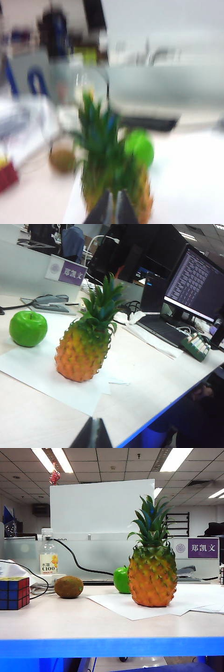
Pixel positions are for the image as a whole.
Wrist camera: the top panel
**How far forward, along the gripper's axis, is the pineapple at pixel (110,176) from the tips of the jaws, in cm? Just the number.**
14.8

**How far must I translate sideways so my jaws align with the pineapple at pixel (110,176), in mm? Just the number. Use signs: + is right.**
-28

